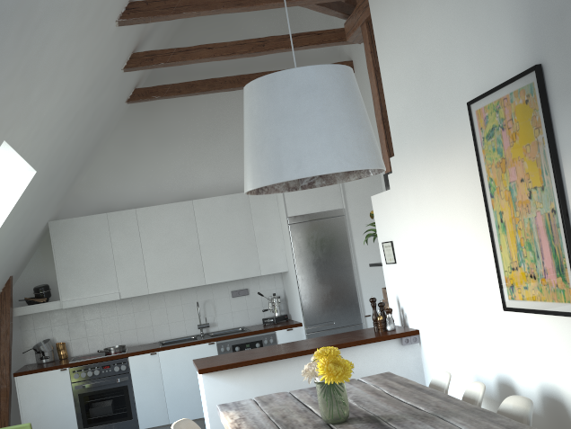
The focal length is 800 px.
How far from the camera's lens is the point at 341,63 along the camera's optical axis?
881cm

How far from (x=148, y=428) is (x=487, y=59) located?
208 inches

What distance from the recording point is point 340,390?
3.81 metres

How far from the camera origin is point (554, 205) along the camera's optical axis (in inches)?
148

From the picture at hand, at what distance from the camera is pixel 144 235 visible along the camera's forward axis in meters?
8.28

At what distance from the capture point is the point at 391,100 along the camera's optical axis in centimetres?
584

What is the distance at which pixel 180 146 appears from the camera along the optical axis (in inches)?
350

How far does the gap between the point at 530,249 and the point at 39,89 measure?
3017mm

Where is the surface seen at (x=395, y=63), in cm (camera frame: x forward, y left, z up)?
(566, -77, 106)

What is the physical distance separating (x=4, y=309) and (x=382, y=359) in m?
3.99

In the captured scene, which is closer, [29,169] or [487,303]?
[487,303]

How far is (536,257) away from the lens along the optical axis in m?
4.01

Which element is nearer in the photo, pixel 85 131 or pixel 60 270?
pixel 85 131

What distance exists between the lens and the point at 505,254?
171 inches

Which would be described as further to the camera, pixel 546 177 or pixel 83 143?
pixel 83 143

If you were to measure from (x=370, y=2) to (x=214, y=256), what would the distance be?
342 centimetres

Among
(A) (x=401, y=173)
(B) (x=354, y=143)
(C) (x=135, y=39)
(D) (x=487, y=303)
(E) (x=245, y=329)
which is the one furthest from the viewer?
(E) (x=245, y=329)

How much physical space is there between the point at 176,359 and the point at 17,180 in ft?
8.78

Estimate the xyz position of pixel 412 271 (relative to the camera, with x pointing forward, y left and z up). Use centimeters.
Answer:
(595, -94, -42)

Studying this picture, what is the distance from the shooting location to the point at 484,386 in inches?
162

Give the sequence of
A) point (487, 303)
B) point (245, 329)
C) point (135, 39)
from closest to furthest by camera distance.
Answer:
point (487, 303)
point (135, 39)
point (245, 329)

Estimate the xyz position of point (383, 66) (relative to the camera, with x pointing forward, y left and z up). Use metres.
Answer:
(5.90, -0.72, 1.09)

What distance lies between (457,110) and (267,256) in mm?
4075
